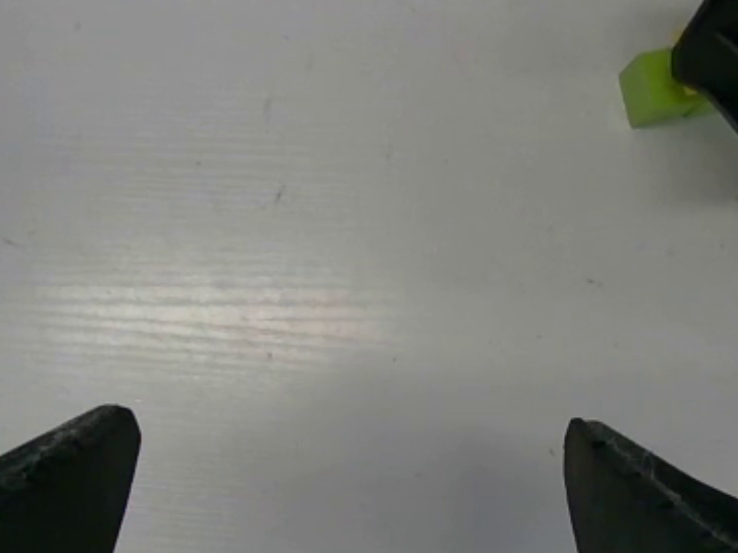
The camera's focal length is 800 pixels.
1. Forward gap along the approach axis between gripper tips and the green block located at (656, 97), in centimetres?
20.5 cm
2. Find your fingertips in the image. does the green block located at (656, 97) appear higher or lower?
higher
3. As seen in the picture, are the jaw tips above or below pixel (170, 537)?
above
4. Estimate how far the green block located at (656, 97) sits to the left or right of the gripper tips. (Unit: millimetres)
right by 120 mm
